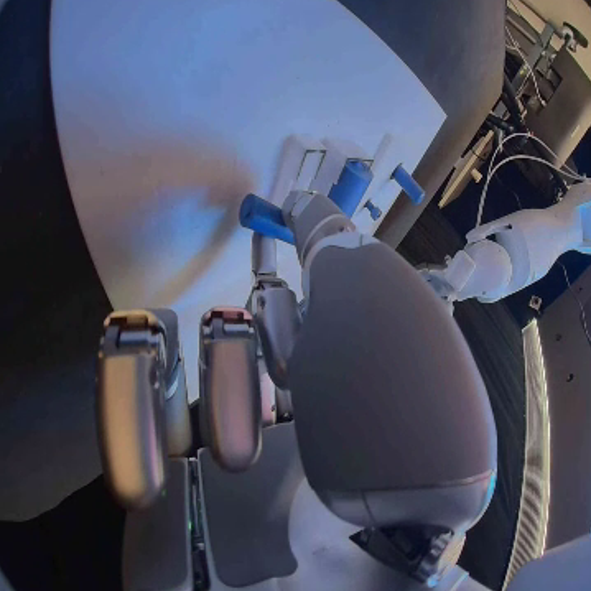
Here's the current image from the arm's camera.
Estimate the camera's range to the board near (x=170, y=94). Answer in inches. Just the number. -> 2.5
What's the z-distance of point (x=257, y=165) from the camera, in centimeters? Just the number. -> 11.5
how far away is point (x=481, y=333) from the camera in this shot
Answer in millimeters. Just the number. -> 1374
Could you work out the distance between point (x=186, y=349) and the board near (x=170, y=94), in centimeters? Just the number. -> 16.5
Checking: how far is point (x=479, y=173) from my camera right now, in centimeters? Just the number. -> 131.2
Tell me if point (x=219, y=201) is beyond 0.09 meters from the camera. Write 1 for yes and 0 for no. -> 1
